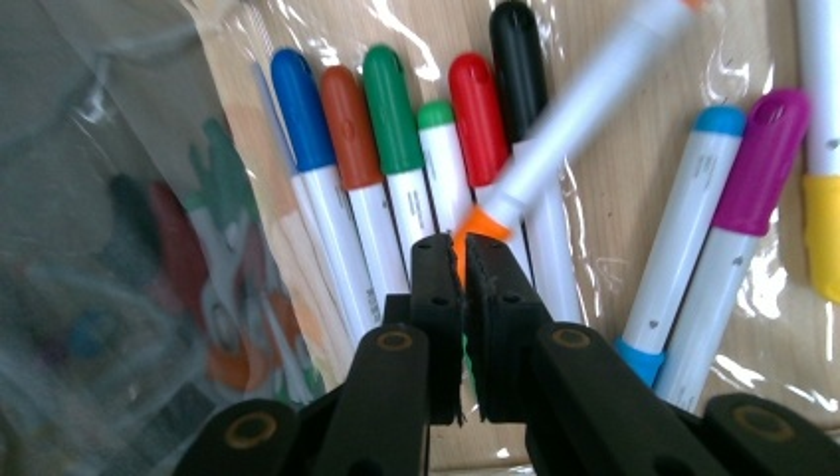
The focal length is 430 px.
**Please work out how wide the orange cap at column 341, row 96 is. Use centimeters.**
roughly 1.6 cm

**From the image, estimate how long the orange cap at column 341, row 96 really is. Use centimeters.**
roughly 4.5 cm

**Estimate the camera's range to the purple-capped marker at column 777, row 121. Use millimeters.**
roughly 134 mm

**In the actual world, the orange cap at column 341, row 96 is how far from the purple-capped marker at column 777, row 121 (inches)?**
roughly 5.7 in

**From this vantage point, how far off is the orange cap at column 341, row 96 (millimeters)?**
roughly 158 mm

